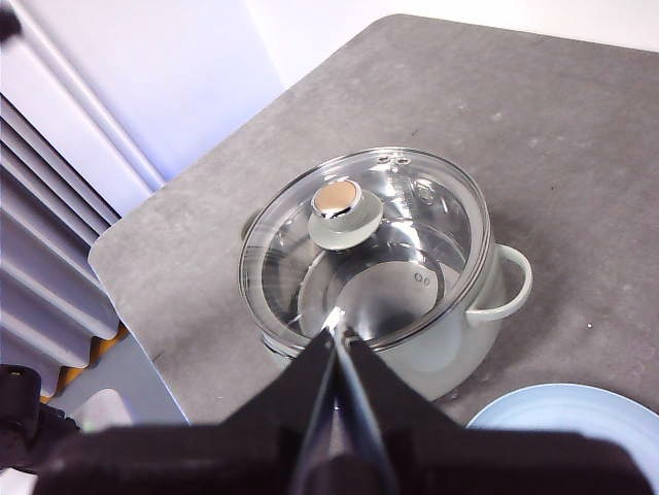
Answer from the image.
Operator: Which side, left or right, should the arm veer to avoid clipping the light-blue plate seen at (598, 413)?
a. right
b. left
Robot: b
Operator: Would cropping away the left half of this picture keep the part of the light-blue plate seen at (598, 413) in view?
a. no
b. yes
Robot: b
